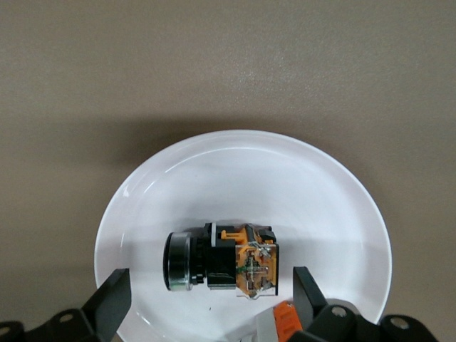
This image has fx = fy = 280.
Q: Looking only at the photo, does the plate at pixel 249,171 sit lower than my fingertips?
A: No.
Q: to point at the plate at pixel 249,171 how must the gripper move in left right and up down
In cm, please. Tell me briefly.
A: Slide 2.3 centimeters right and 5.9 centimeters up.
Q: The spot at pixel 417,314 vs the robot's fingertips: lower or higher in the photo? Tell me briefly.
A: The spot at pixel 417,314 is lower in the photo.
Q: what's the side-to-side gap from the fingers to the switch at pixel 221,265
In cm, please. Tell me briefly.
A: 0.6 centimeters right to line up with the switch at pixel 221,265.
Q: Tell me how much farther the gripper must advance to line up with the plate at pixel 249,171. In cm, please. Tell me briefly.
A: 1.3 centimeters ahead.
